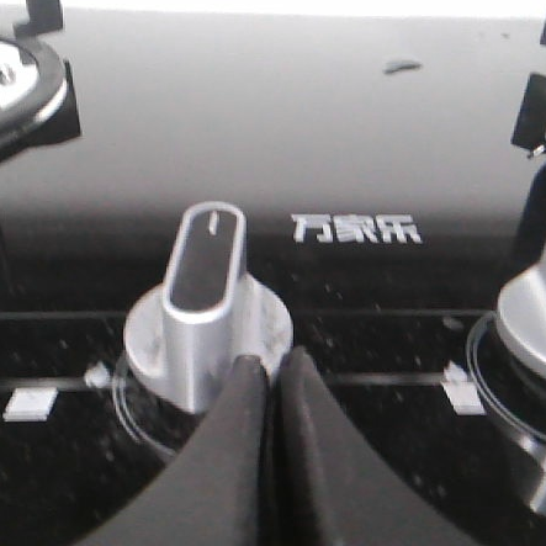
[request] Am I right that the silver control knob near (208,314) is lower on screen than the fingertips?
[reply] No.
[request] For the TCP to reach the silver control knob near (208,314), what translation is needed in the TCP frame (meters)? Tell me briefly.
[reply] I'd say 0.014 m left, 0.005 m up and 0.023 m forward.
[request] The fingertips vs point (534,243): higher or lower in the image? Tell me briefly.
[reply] In the image, the fingertips appear lower than point (534,243).
